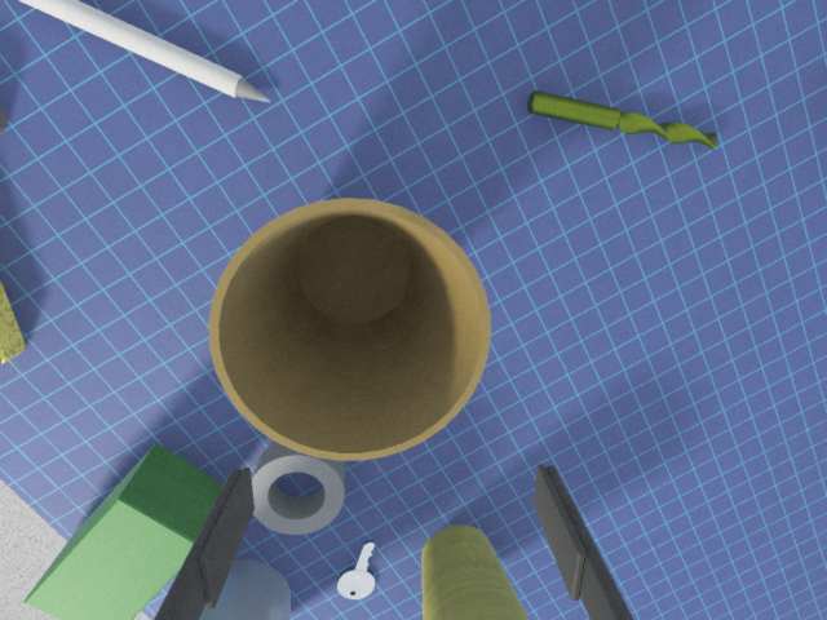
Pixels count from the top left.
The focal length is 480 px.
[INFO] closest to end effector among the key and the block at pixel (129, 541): the block
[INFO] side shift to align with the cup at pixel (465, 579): 3.7 centimeters to the right
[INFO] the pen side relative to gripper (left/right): left
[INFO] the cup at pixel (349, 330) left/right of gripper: left
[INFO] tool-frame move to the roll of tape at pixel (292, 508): 6.2 centimeters to the left / 11.6 centimeters down / 13.3 centimeters forward
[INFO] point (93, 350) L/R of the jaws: left
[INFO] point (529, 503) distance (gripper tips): 22.2 centimeters
